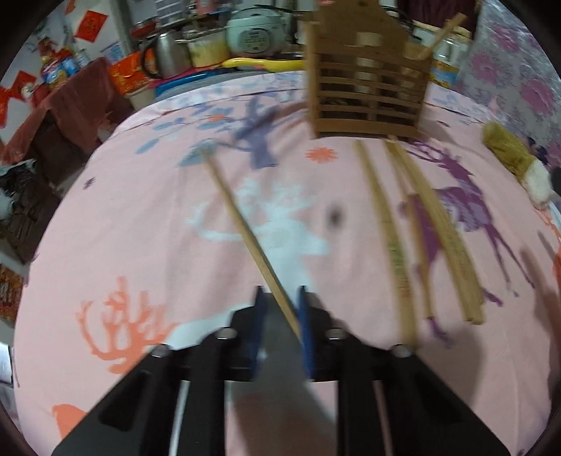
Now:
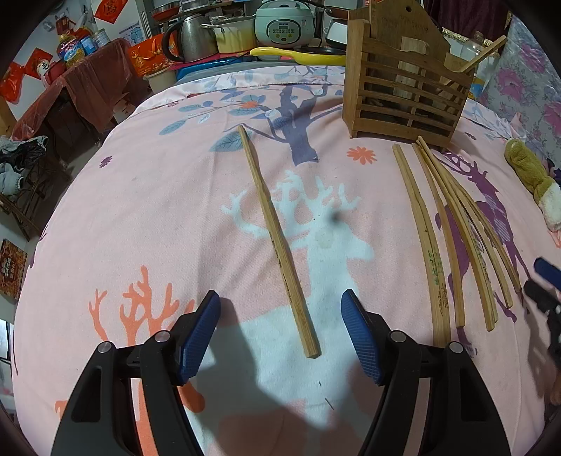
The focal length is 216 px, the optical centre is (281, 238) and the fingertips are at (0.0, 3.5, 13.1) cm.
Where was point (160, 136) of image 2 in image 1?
[136, 155]
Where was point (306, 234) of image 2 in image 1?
[261, 235]
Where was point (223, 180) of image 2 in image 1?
[187, 193]
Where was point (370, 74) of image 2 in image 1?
[325, 74]
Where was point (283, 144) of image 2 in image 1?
[244, 153]
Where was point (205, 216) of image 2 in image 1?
[171, 228]
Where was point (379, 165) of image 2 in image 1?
[339, 162]
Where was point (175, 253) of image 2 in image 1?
[147, 262]
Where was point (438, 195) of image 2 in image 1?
[404, 185]
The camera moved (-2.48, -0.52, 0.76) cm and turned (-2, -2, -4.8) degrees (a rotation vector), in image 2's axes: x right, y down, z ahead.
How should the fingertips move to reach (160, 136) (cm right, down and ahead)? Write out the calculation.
In image 1: (136, 155)
Lens distortion: too large to triangulate
Estimated depth ~ 23.4 cm
Right of the camera ~ -16.4 cm
Down from the camera ~ -13.9 cm
From the fingertips = (right, down, depth) - fingertips = (-16.4, -13.9, 23.4) - (0.0, 3.5, 13.1) = (-16.4, -17.4, 10.3) cm
Between the fingers? no
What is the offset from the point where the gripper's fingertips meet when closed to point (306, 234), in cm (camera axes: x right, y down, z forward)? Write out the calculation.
In image 1: (261, 235)
Lens distortion: small
Corrected for the turn = (261, 235) rotated by (2, 2, 4.8) degrees = (269, 226)
Shift in x = 269 - 306 = -37 px
Pixels from centre = 269 - 281 = -12 px
Depth = (focal length * move right - pixels from centre * move ahead) / shift = (216 * (-2.48) - (-12) * 0.76) / (-37) = (-535.68 - (-9.12)) / (-37) = -526.56 / (-37) = 14.2 cm
Right of the camera = (x - centre x) * depth / focal length = (306 - 281) * 14.2 / 216 = 1.6 cm
Down from the camera = (y - centre y) * depth / focal length = (234 - 238) * 14.2 / 216 = -0.3 cm
From the fingertips = (right, down, depth) - fingertips = (1.6, -0.3, 14.2) - (0.0, 3.5, 13.1) = (1.6, -3.8, 1.1) cm
Between the fingers? no
